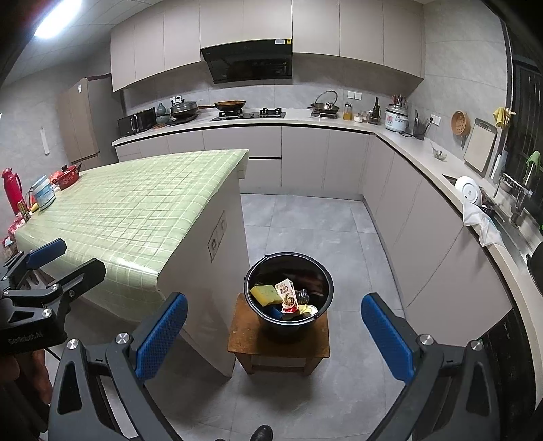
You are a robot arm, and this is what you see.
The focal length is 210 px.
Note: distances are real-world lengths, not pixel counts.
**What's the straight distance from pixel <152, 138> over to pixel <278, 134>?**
53.9in

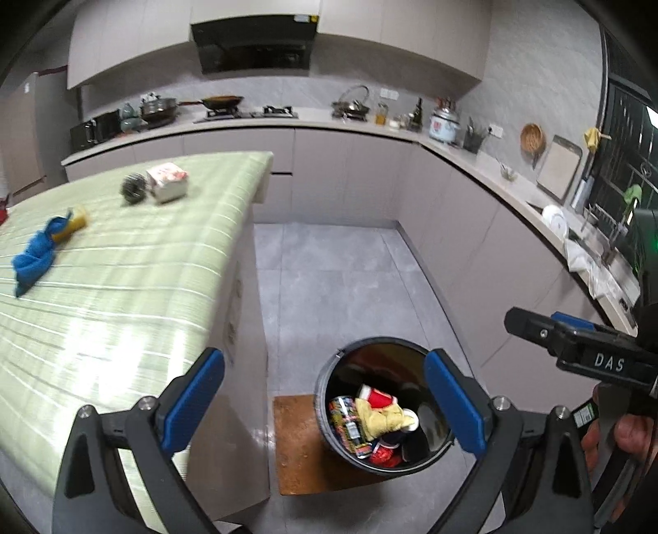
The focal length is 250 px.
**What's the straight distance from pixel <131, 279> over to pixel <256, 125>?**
60.4in

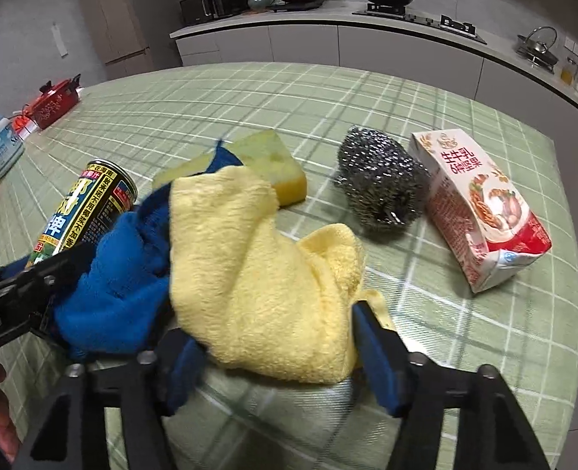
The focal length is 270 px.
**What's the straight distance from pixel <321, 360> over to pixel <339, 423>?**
1.5in

